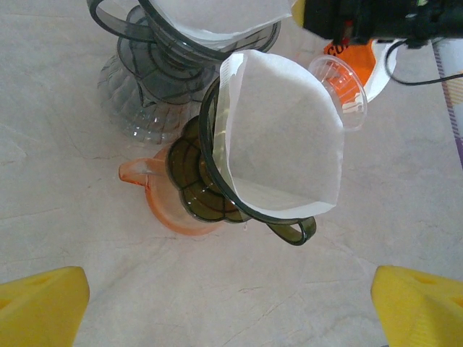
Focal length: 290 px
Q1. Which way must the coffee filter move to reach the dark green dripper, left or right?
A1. left

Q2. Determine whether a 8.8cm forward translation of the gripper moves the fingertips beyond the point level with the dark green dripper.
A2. no

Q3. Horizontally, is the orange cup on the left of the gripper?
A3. yes

